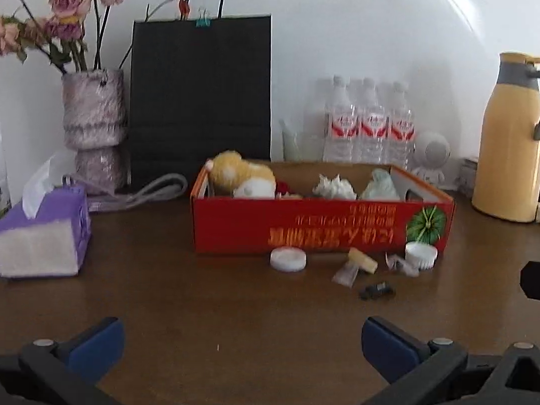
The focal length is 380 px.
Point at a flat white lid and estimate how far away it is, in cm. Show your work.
Position in the image: (288, 259)
Edge pixels: (269, 259), (307, 259)
Span in pixels = 307 - 269 = 38 px
True span ≈ 4.1 cm
Depth = focal length * true span / span in pixels = 380 * 4.1 / 38 = 41.0 cm
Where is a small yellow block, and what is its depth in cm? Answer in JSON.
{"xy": [363, 262], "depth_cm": 39.4}
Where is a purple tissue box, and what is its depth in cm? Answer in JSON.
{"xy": [43, 233], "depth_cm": 35.5}
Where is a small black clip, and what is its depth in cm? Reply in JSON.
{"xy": [377, 291], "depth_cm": 35.0}
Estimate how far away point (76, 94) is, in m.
0.602
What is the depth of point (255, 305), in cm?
34.0
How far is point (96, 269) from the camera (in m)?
0.400
